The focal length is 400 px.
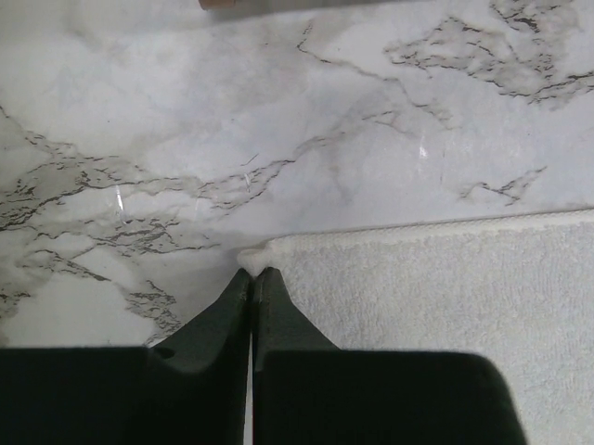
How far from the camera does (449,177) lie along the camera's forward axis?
0.506ft

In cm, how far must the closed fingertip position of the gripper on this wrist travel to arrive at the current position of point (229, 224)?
2.2

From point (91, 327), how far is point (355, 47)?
0.143 meters

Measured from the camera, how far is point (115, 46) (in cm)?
13.8

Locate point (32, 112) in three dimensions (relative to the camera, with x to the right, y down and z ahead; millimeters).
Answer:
(-95, -39, 138)

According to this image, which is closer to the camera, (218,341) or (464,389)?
(464,389)

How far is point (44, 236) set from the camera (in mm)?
143

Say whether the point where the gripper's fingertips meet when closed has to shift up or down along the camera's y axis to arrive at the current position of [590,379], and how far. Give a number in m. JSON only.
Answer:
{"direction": "down", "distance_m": 0.044}

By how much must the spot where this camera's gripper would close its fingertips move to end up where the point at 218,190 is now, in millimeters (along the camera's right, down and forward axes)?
(-14, -32, -1)

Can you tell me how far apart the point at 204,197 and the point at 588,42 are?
0.152m

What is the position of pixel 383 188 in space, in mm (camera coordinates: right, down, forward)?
(32, -13, 153)

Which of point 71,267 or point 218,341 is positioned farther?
point 71,267

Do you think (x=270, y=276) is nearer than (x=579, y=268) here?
Yes

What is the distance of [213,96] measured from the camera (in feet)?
0.470

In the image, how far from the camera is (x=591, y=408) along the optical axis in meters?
0.169

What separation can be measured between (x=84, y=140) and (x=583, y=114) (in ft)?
0.607

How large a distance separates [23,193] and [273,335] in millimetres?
116

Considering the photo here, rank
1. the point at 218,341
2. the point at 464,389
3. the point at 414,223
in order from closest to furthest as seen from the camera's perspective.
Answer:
the point at 464,389 < the point at 218,341 < the point at 414,223

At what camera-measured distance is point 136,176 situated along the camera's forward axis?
0.144 metres

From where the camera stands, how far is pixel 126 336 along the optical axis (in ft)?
0.494

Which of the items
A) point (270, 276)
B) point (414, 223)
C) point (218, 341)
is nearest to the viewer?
point (218, 341)

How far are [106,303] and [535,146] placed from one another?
0.173m

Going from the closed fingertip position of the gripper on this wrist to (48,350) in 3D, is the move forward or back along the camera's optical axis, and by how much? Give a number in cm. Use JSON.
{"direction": "back", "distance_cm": 11.6}

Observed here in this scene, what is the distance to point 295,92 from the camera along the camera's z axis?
0.478 ft

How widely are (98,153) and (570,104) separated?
17.5cm

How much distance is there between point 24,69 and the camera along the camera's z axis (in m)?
0.136

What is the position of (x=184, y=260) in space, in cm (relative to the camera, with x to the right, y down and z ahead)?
(-4.3, 1.5, 14.9)
